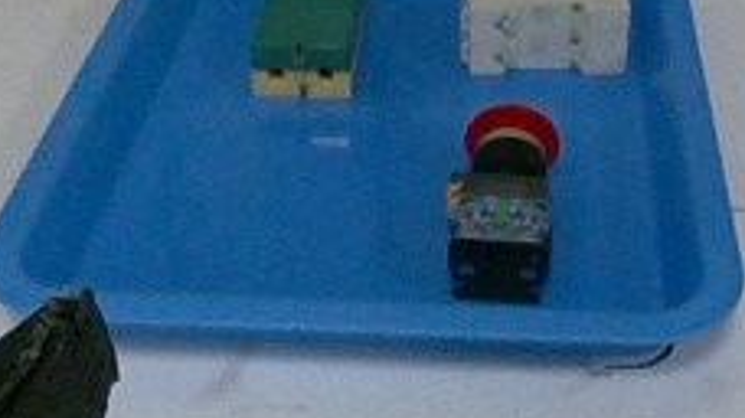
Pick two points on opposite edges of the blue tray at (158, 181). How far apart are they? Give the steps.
Physical size ≈ 26.0 cm
Edge pixels: (63, 102), (718, 143)
Apparent size = √((718 − 63)² + (143 − 102)²) = 656 px
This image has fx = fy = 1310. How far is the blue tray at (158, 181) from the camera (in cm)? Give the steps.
Depth = focal length × physical size ÷ apparent size = 1310 × 26.0 ÷ 656 = 51.9 cm
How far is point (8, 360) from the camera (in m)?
0.087
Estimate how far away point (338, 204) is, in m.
0.519
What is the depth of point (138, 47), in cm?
56.8
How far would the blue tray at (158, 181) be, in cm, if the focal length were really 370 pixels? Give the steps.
Depth = focal length × physical size ÷ apparent size = 370 × 26.0 ÷ 656 = 14.7 cm
